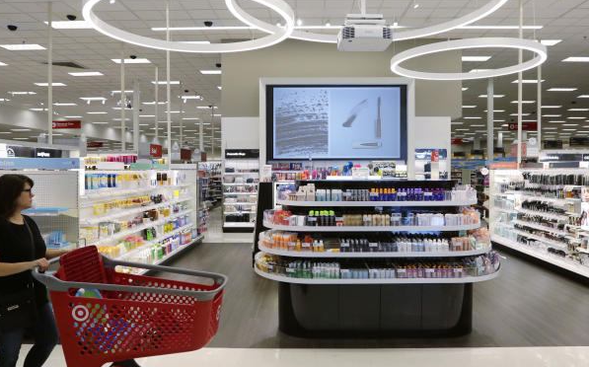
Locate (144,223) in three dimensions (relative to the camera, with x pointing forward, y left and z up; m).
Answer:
(8.06, 2.53, -0.67)

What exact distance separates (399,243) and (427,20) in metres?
6.76

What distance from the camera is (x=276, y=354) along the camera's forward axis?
435cm

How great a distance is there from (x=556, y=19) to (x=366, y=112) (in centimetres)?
426

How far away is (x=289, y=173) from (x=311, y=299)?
6.10 meters

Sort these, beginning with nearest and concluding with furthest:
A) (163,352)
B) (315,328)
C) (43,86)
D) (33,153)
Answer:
(163,352)
(315,328)
(33,153)
(43,86)

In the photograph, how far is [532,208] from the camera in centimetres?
970

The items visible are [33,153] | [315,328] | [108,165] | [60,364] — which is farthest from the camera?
[33,153]

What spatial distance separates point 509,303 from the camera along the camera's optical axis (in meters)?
6.19

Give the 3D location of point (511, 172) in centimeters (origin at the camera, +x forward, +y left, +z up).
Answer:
(1073, -483, 25)

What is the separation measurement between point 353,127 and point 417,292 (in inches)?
277

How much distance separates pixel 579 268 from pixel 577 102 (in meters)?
15.9

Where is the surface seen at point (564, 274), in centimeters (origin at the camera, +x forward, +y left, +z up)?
(795, -444, -150)

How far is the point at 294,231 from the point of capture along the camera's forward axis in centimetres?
495

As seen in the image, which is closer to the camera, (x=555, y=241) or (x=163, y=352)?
(x=163, y=352)

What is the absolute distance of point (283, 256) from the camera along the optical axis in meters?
4.90

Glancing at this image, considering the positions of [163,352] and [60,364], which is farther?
[60,364]

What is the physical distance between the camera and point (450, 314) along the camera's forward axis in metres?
4.78

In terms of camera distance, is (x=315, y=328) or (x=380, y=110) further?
(x=380, y=110)

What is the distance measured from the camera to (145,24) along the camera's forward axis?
992 cm

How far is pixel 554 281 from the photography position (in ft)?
24.8

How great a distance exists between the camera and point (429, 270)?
4.67 meters

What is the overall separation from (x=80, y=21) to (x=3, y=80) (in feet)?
25.2
